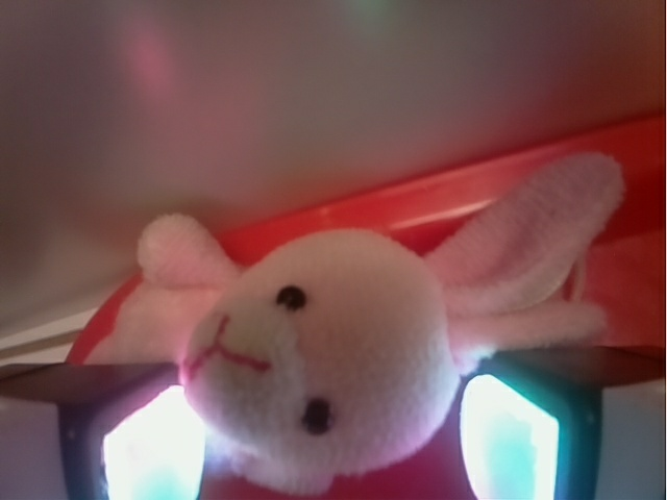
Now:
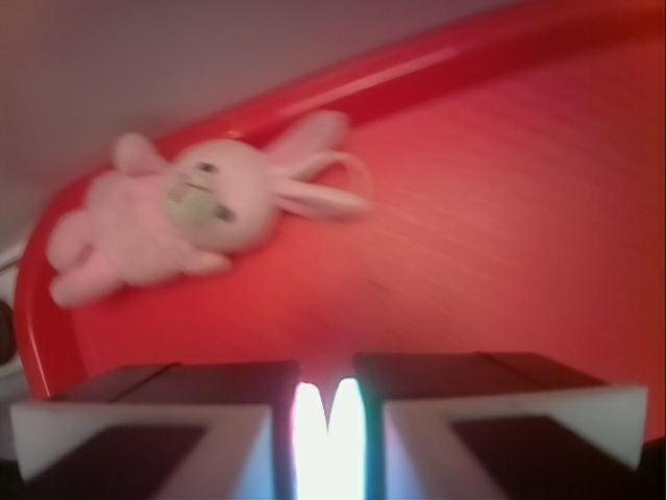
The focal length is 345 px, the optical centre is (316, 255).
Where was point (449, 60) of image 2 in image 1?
out of view
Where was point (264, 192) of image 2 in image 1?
moved
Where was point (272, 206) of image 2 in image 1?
moved
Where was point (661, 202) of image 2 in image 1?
out of view
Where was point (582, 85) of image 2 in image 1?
out of view
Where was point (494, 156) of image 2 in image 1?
out of view
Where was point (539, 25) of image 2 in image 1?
out of view
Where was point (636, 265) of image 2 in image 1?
out of view
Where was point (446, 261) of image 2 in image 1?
out of view
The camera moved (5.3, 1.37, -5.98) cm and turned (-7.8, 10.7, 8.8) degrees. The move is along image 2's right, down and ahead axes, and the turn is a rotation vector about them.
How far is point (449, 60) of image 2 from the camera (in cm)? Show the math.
In image 1: out of view, so can't triangulate
Depth by eye ≈ 11.4 cm
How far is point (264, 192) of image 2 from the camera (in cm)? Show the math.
In image 1: it moved, so can't triangulate
Depth by eye ≈ 11.8 cm
